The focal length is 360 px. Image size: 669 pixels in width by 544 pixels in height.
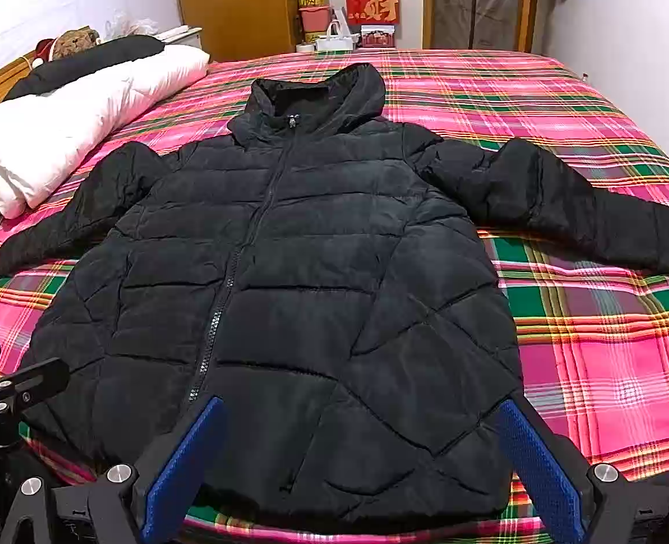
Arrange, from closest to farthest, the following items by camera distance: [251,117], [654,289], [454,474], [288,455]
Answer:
1. [454,474]
2. [288,455]
3. [654,289]
4. [251,117]

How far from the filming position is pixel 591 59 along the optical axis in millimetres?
1399

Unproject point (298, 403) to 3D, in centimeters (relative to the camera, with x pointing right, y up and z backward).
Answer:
(-2.7, -9.3, -23.8)

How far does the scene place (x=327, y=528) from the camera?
18.6 cm

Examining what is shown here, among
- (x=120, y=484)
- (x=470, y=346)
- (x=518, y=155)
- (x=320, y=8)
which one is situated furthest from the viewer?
(x=320, y=8)

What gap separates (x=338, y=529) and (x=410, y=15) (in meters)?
3.06

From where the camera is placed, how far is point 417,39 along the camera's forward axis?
7.767ft

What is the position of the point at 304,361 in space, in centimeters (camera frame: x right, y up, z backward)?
(-2.3, -6.7, -26.2)

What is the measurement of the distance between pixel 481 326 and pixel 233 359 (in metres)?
0.20

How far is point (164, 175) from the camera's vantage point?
1.606 feet

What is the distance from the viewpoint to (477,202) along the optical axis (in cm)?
37.6

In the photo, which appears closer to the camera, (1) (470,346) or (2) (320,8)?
(1) (470,346)

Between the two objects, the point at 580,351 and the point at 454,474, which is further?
the point at 580,351

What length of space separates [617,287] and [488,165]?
219 mm

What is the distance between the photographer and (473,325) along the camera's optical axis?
0.857ft

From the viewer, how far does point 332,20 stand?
2184 millimetres

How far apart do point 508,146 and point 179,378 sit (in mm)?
474

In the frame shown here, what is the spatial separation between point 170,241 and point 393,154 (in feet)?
1.02

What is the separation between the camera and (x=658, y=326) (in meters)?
0.26

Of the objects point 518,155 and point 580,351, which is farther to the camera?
point 518,155

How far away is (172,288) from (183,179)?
0.22 metres

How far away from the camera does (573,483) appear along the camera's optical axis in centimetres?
5.6

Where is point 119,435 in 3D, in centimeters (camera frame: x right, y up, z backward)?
(-17.7, -12.6, -22.4)
